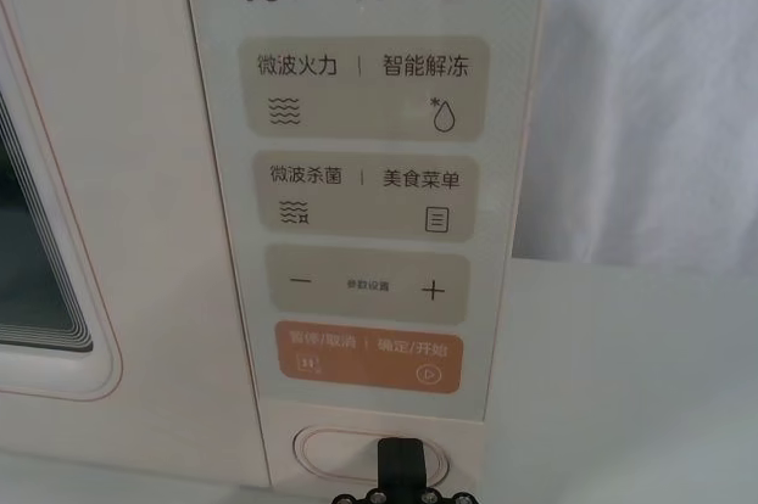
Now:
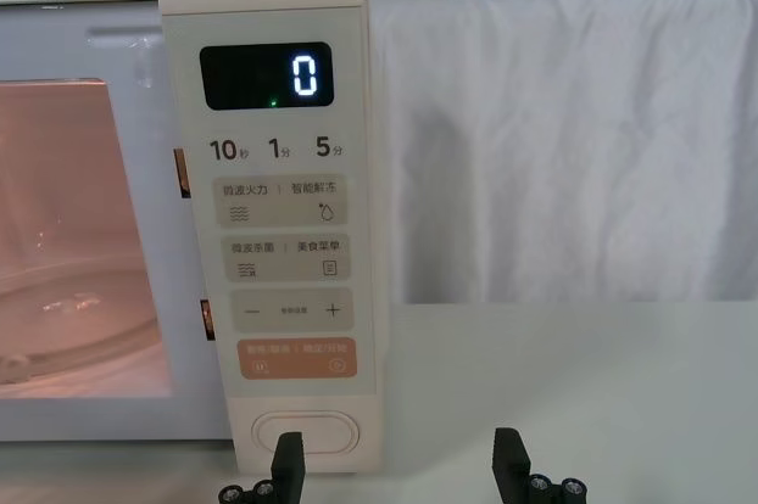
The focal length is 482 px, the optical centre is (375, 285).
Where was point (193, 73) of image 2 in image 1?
out of view
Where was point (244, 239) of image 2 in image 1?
[292, 158]
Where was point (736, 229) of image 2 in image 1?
out of view
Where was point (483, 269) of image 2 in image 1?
[595, 220]
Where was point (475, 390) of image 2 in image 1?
[597, 390]
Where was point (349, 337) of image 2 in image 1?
[453, 336]
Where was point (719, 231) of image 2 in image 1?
out of view
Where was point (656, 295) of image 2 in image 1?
out of view
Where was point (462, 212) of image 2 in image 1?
[580, 144]
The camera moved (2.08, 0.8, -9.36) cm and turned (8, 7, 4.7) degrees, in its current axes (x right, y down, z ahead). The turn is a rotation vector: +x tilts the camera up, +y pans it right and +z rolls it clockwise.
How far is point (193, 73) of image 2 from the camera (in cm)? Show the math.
Same point in image 1: out of view, so can't triangulate
Depth ≈ 19.0 cm
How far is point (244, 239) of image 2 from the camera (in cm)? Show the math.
Same point in image 1: (292, 158)
Lens distortion: small
Without the rotation = (292, 158) rotated by (-8, -7, -4.7) degrees = (225, 235)
Shift in x = 225 − 244 = -19 px
Pixels from centre = 225 − 375 = -150 px
Depth = (focal length × move right − pixels from centre × move ahead) / shift = (482 × 2.08 − (-150) × (-9.36)) / (-19) = (1002.56 − 1404) / (-19) = -401.44 / (-19) = 21.1 cm
